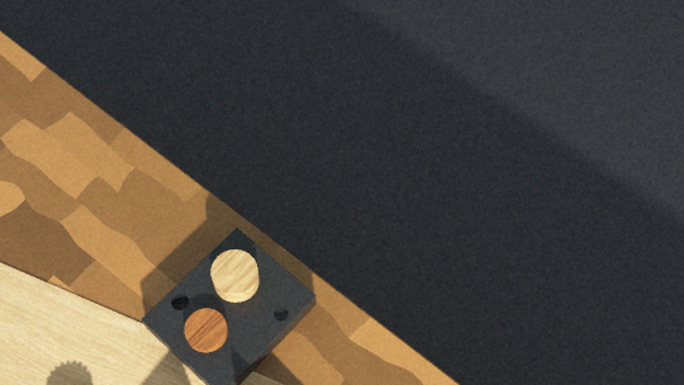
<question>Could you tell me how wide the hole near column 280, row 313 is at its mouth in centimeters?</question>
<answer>1.4</answer>
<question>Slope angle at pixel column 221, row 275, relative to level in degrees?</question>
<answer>1</answer>
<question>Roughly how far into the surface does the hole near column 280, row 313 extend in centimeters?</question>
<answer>0.6</answer>
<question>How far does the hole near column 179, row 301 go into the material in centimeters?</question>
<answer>1.5</answer>
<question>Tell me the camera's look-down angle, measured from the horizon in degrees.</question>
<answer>64</answer>
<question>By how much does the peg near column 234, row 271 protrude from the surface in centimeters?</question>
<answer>2.6</answer>
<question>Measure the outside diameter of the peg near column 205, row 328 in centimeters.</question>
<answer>3.9</answer>
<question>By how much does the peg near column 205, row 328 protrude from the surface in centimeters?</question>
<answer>1.1</answer>
